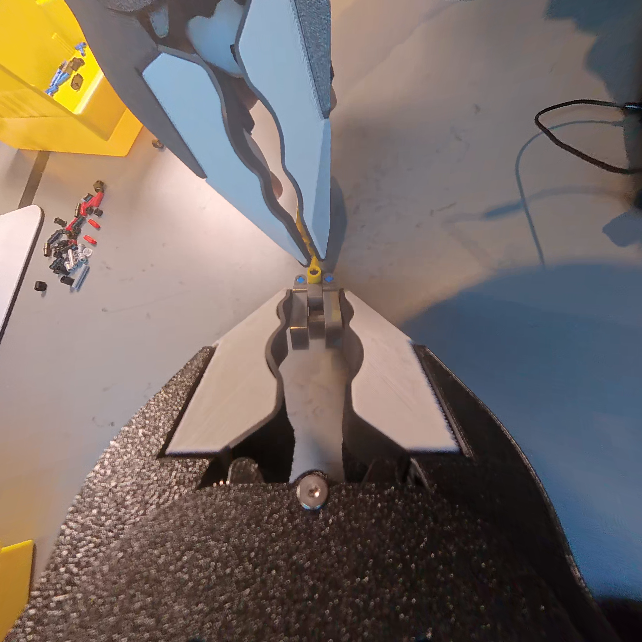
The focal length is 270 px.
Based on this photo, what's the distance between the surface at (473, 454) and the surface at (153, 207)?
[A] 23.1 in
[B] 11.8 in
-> B
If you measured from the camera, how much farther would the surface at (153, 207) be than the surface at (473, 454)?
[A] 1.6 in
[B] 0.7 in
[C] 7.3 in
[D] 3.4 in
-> C
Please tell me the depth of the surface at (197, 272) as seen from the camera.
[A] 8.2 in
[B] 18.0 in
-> A
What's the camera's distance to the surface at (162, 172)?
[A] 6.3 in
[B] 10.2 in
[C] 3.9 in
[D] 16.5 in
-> B
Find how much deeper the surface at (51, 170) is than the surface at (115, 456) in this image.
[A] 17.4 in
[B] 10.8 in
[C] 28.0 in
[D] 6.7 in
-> B
